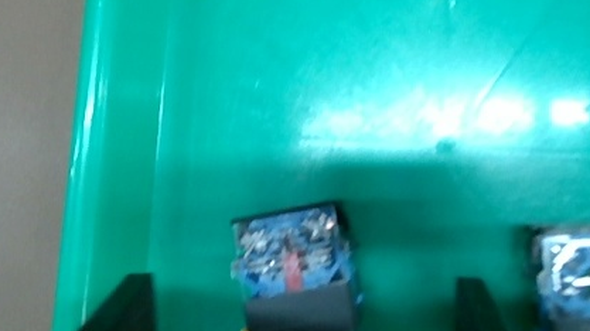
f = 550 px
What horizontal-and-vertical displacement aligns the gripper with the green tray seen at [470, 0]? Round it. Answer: Jog 2 inches right and 4 inches up.
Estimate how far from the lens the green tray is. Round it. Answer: The green tray sits about 8 inches away.
